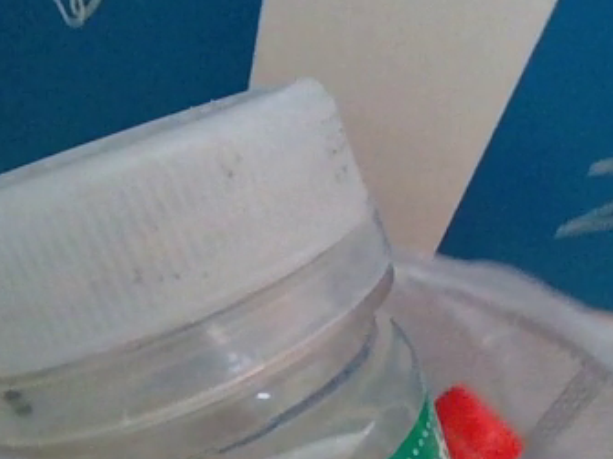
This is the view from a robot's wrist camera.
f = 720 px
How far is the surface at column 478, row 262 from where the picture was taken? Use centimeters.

42.6 cm.

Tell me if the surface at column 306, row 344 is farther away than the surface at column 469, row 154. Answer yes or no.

No.

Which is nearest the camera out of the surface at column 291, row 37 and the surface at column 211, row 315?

The surface at column 211, row 315.

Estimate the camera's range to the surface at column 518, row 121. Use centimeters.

35.6 cm.

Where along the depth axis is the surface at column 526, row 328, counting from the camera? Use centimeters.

23.7 cm.

